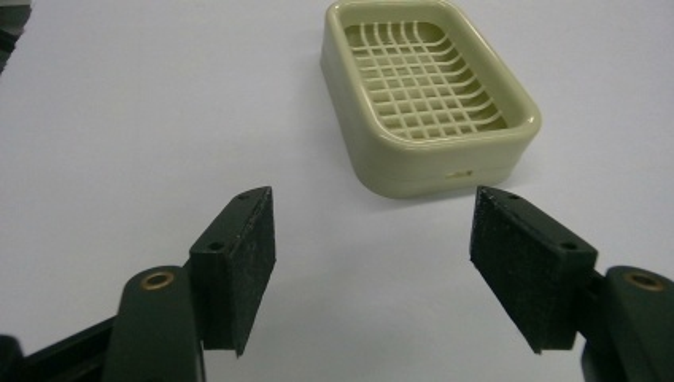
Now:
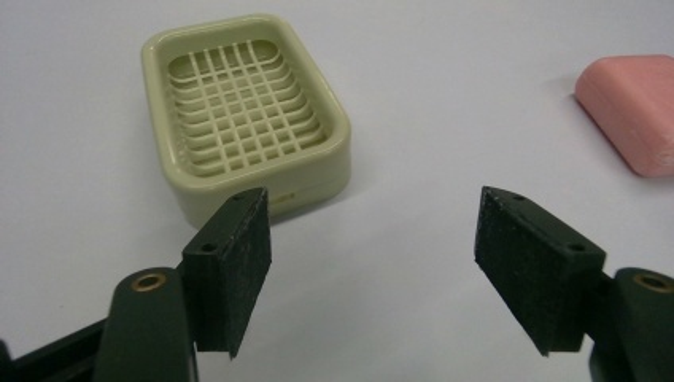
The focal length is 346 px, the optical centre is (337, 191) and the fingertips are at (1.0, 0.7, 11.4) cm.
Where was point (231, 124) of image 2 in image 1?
[406, 96]
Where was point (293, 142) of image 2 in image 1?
[468, 123]
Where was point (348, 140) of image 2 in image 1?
[537, 129]
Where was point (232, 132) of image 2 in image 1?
[409, 104]
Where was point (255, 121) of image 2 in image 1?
[429, 97]
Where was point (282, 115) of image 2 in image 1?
[454, 96]
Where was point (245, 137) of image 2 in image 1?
[422, 111]
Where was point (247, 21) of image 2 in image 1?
[421, 2]
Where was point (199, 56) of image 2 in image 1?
[368, 28]
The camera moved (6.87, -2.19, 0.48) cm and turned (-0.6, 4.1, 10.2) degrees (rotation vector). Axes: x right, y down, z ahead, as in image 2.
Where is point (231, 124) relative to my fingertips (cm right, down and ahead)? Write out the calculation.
Same point in image 1: (406, 96)
Lens distortion: small
With the camera's turn undone = (406, 96) rotated by (0.6, -4.1, -10.2) degrees = (363, 85)
Parallax in x = 363 - 231 = 132 px
Pixels from centre = 363 - 337 = 26 px
Depth = (focal length × move right - pixels from centre × move ahead) / parallax = (346 × 6.87 - 26 × 0.48) / 132 = (2377.02 - 12.48) / 132 = 2364.54 / 132 = 17.9 cm
Right of the camera = (x - centre x) × depth / focal length = (231 - 337) × 17.9 / 346 = -5.5 cm
Down from the camera = (y - centre y) × depth / focal length = (124 - 191) × 17.9 / 346 = -3.5 cm
From the fingertips = (right, down, depth) - fingertips = (-5.5, -3.5, 17.9) - (1.0, 0.7, 11.4) = (-6.5, -4.2, 6.5) cm
Between the fingers? no
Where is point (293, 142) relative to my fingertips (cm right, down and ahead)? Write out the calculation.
Same point in image 1: (468, 123)
Lens distortion: small
With the camera's turn undone = (468, 123) rotated by (0.6, -4.1, -10.2) degrees = (427, 101)
Parallax in x = 427 - 293 = 134 px
Pixels from centre = 427 - 337 = 90 px
Depth = (focal length × move right - pixels from centre × move ahead) / parallax = (346 × 6.87 - 90 × 0.48) / 134 = (2377.02 - 43.2) / 134 = 2333.82 / 134 = 17.4 cm
Right of the camera = (x - centre x) × depth / focal length = (293 - 337) × 17.4 / 346 = -2.2 cm
Down from the camera = (y - centre y) × depth / focal length = (142 - 191) × 17.4 / 346 = -2.5 cm
From the fingertips = (right, down, depth) - fingertips = (-2.2, -2.5, 17.4) - (1.0, 0.7, 11.4) = (-3.2, -3.2, 6.0) cm
Between the fingers? no
